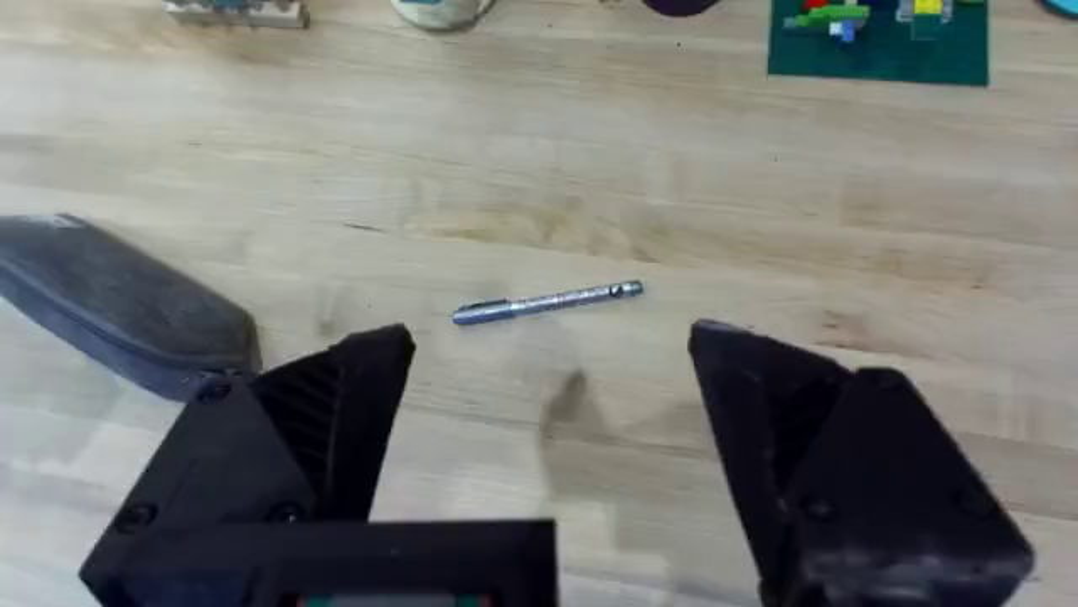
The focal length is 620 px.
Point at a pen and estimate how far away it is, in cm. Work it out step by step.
Pixel: (549, 304)
Edge pixels: (451, 318), (642, 283)
Size in pixels = sqrt((642 - 451)^2 + (318 - 283)^2) = 194 px
Real size ≈ 14.3 cm
Depth = focal length * real size / size in pixels = 620 * 14.3 / 194 = 45.7 cm
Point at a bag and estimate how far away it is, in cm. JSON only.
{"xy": [118, 304], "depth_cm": 41.1}
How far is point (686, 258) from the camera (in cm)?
45.8
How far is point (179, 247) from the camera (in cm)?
50.9
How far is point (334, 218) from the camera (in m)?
0.498
